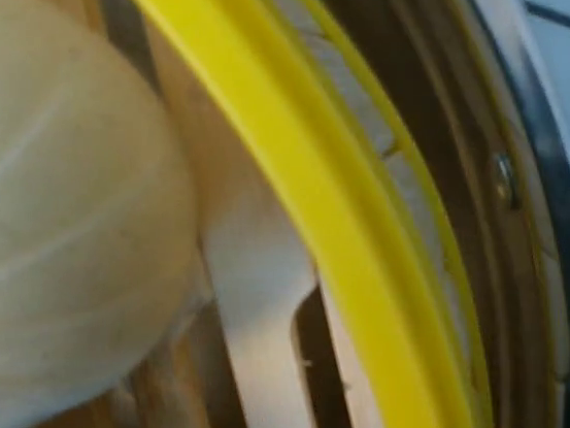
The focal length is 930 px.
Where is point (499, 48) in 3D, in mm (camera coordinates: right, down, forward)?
(31, -24, 133)

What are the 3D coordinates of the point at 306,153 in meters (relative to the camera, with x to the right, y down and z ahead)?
(0.002, -0.005, 0.079)

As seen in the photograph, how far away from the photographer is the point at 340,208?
0.079 m

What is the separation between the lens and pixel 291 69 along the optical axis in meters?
0.080

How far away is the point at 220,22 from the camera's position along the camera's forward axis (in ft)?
0.258

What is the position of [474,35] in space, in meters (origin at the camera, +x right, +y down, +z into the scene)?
(0.027, -0.026, 0.134)

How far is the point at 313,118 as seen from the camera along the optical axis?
0.260ft

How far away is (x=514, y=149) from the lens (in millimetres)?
130

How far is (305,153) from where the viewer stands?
0.079m

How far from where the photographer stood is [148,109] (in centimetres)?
13.0

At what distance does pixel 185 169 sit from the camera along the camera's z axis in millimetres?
131

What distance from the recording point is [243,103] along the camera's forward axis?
7.9cm

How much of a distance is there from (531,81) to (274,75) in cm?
6.3
